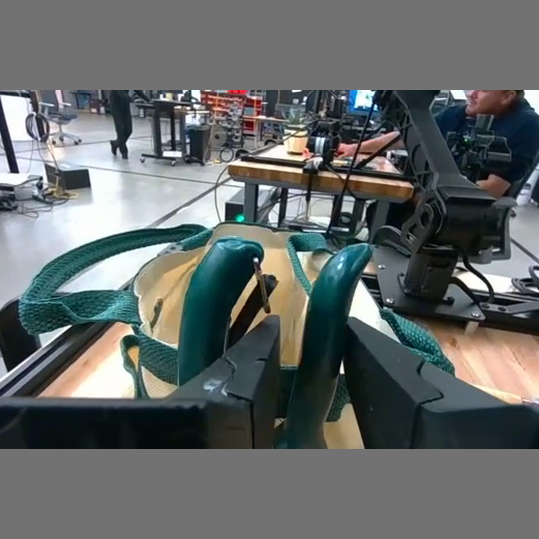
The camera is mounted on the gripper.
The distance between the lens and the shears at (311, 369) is 0.096 m.
